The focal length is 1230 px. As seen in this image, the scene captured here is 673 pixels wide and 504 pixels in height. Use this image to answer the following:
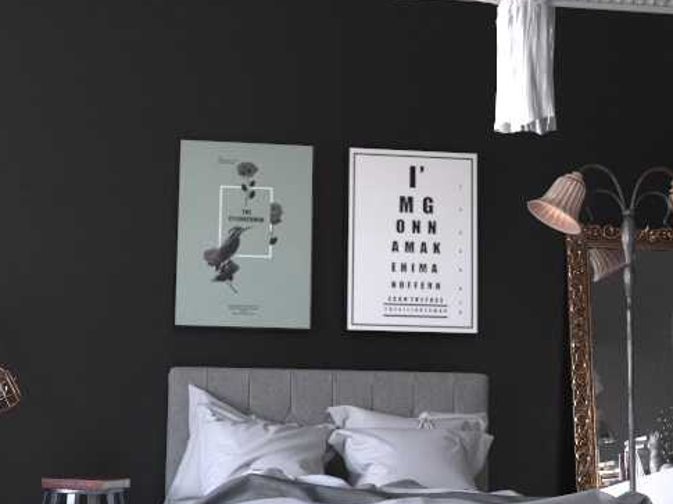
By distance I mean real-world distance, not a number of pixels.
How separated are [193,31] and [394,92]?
4.02ft

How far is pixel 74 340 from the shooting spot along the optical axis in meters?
6.76

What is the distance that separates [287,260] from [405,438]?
1276 millimetres

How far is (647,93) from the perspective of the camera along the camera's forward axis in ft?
24.6

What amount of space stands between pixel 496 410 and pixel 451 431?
0.70 m

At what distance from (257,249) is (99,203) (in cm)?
92

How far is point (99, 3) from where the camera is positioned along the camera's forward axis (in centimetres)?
702

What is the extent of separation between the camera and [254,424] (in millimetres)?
6330

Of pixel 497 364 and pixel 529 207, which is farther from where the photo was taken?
pixel 497 364

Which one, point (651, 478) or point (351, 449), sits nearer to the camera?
point (351, 449)

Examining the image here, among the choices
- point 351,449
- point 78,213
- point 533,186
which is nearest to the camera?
point 351,449

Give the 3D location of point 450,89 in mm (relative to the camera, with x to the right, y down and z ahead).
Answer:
(673, -961, 7301)

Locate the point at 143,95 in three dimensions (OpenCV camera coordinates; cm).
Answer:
(-110, -89, 700)

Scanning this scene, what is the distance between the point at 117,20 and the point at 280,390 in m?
2.31

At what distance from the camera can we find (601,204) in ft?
24.1

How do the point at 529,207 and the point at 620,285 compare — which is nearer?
the point at 529,207

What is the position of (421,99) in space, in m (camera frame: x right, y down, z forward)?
(0.50, -0.90, 7.26)

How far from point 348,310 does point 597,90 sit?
204 centimetres

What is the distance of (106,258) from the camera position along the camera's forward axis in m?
6.84

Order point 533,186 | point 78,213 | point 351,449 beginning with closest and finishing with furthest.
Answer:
point 351,449 → point 78,213 → point 533,186

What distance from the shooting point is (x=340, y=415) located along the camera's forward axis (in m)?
6.70

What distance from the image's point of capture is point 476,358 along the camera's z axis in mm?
7116

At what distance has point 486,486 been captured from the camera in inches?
271
